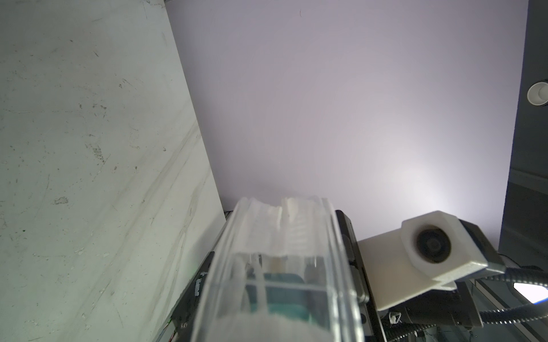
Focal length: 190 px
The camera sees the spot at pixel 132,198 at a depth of 36.1 cm.
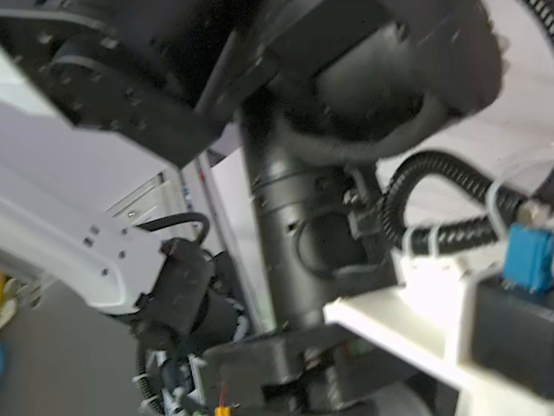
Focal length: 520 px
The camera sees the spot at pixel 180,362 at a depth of 62.3 cm.
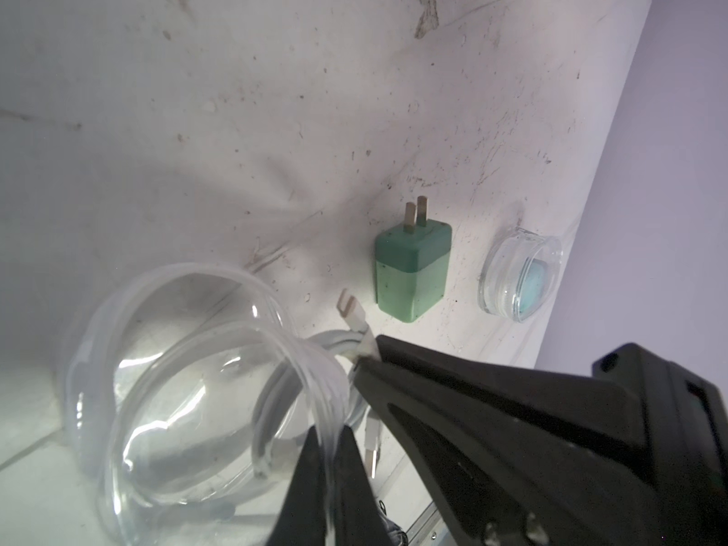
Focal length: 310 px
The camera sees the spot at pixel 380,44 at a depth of 13.7 cm.
